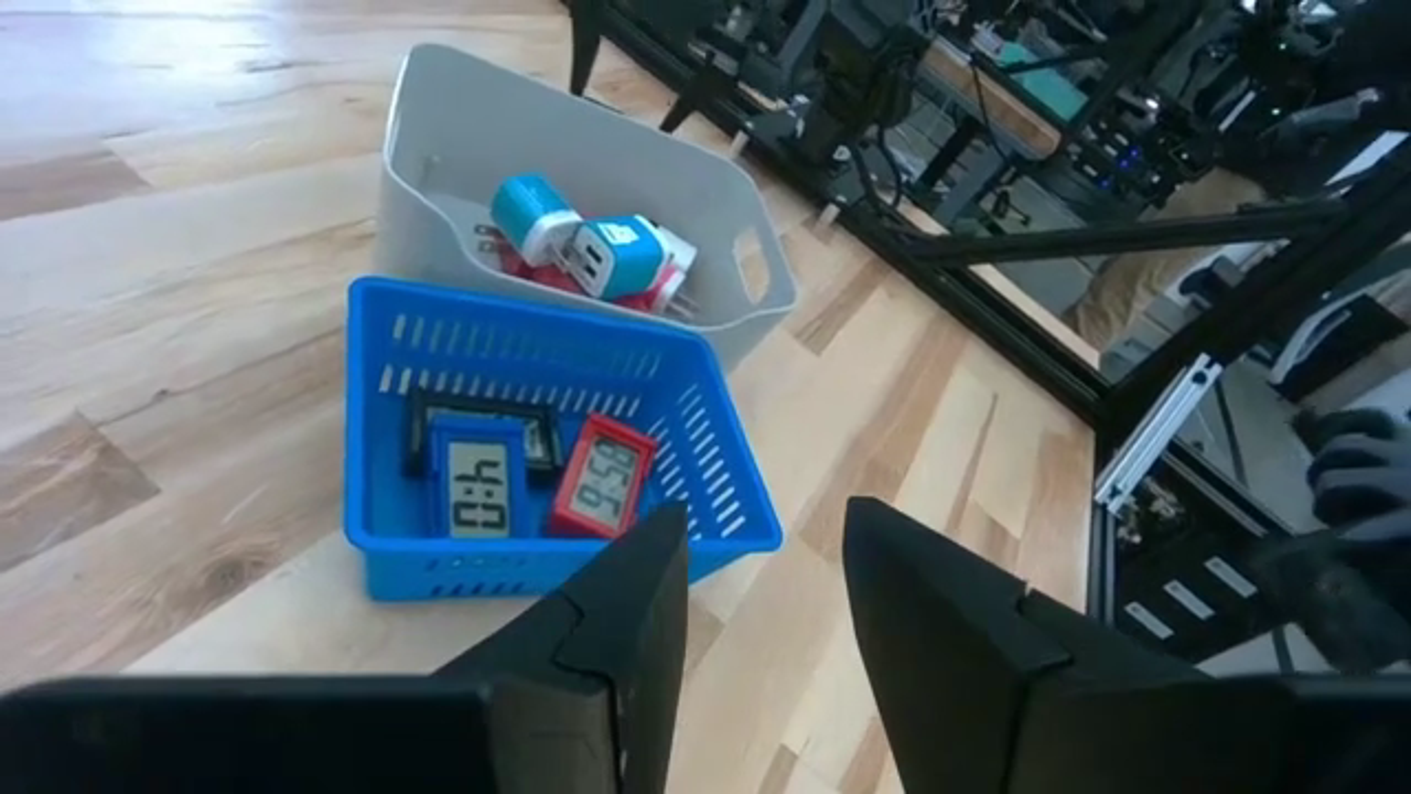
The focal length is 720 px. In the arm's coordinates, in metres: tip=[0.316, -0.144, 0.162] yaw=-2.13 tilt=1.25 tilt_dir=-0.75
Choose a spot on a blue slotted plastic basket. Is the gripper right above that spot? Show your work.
Blue slotted plastic basket: pixel (397, 541)
Where the gripper would land: below the image
Offset right in the image ≈ -0.046 m
Offset up in the image ≈ 0.054 m
Image right, in the arm's axes = (cos(yaw), sin(yaw)) = (cos(-2.13), sin(-2.13)) = (-0.531, -0.848)
Image up, in the arm's axes = (-sin(yaw), cos(yaw)) = (0.848, -0.531)
Move = offset right · image right + offset up · image up = -0.046 · (-0.531, -0.848) + 0.054 · (0.848, -0.531) = (0.070, 0.010) m
Target = tip + move = (0.316, -0.144) + (0.070, 0.010) = (0.386, -0.134) m
Length of the move = √(0.070² + 0.010²) = 0.071 m
Lined up (within 0.02 m)? 0.071 ≥ 0.02, so no
